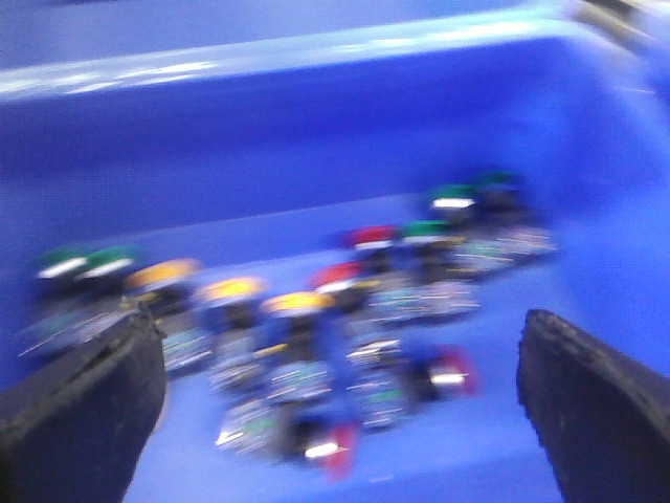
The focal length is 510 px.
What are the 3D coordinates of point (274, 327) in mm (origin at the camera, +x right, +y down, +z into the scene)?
(-44, 72, 370)

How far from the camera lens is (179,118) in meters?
0.324

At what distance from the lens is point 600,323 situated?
1.269 feet

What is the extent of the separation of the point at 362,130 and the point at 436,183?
0.351 feet

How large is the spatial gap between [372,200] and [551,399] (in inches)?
14.15

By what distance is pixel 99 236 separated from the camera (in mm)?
407

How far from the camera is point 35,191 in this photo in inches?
13.80

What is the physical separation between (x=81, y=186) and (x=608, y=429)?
1.182ft

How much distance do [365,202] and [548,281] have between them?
6.38 inches

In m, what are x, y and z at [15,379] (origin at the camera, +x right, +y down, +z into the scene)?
(-0.198, 0.093, 0.319)

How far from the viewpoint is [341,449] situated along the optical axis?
12.95 inches

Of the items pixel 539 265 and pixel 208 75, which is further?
pixel 539 265

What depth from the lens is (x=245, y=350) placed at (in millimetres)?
344

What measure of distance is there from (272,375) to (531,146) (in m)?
0.267

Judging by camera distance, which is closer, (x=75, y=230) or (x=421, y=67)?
(x=421, y=67)

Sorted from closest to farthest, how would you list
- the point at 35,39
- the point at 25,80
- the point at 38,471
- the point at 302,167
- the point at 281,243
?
the point at 38,471 → the point at 25,80 → the point at 302,167 → the point at 281,243 → the point at 35,39

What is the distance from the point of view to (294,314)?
36.8cm

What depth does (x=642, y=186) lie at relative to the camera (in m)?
0.314

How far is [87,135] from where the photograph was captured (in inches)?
12.64

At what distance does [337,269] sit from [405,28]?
0.171m

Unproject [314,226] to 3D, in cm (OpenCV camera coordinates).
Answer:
(-1.8, -0.1, 43.2)

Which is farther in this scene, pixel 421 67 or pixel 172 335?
pixel 172 335

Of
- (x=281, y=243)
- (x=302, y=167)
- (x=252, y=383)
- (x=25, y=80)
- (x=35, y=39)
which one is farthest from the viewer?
(x=35, y=39)
